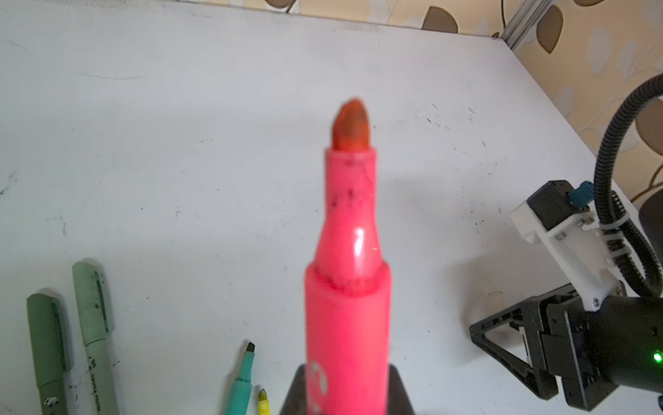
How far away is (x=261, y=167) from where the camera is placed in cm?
35.8

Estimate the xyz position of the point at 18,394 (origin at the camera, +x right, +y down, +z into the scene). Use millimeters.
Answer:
(-194, 108, 222)

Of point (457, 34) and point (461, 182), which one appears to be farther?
point (457, 34)

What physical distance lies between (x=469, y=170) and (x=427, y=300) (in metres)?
0.200

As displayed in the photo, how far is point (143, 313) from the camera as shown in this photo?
262 millimetres

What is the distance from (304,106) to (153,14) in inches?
8.84

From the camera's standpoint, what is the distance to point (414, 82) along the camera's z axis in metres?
0.518

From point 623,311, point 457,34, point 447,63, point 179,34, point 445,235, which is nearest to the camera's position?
point 623,311

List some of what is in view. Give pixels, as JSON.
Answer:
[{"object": "pink marker", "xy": [348, 305]}]

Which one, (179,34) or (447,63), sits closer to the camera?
(179,34)

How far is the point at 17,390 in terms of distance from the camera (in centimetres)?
22.3

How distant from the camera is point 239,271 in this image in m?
0.297

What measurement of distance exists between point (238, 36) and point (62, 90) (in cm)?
21.3

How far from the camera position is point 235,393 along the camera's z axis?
0.242 metres

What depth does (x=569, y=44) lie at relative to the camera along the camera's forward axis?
63.9 centimetres

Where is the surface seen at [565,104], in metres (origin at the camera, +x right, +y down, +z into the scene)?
(0.485, -0.200, 0.663)

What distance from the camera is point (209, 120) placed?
37.1 cm

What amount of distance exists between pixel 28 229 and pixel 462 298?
1.257 feet
